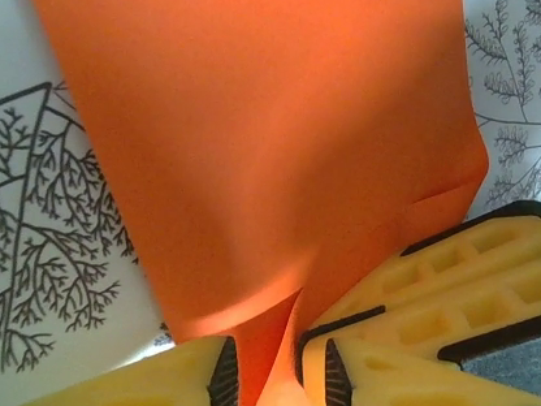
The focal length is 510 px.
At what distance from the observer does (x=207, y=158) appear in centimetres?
9.4

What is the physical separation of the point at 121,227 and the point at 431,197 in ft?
0.28

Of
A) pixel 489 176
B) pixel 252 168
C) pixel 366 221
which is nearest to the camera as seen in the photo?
pixel 252 168

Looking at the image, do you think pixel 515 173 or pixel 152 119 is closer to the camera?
pixel 152 119

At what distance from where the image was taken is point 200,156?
0.09 meters

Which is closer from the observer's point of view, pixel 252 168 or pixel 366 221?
pixel 252 168

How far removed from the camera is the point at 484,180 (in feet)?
0.50

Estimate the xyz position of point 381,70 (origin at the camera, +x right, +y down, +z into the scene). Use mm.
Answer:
(25, -30, 114)

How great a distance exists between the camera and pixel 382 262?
134 millimetres

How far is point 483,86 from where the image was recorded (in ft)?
0.46

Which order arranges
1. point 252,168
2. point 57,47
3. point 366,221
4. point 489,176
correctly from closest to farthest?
point 57,47 < point 252,168 < point 366,221 < point 489,176

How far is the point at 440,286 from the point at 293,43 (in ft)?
0.20

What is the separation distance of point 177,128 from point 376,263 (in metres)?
0.07

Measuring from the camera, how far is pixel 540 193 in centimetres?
17.6

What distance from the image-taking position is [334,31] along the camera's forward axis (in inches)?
4.07

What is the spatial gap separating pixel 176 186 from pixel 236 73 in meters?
0.02

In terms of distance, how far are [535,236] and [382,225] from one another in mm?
35

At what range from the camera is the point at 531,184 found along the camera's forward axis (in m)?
0.17

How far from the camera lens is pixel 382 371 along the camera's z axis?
7.6cm

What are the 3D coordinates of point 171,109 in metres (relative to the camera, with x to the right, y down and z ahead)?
(-0.017, -0.016, 0.088)

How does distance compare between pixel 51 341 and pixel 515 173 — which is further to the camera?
pixel 515 173

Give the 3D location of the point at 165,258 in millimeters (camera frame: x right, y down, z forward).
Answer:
(-20, 10, 96)

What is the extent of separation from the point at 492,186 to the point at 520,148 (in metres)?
0.02
